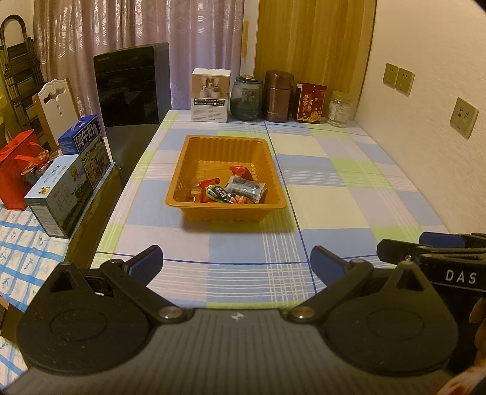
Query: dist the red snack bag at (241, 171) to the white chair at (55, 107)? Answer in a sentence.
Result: Measured point to point, the red snack bag at (241, 171) and the white chair at (55, 107) are 131.0 centimeters apart.
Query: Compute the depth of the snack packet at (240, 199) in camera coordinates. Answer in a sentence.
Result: In this image, the depth of the snack packet at (240, 199) is roughly 44.9 centimeters.
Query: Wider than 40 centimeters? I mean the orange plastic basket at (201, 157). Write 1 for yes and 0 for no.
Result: 0
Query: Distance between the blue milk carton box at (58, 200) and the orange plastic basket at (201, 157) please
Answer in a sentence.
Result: The real-world distance between the blue milk carton box at (58, 200) and the orange plastic basket at (201, 157) is approximately 54.0 centimeters.
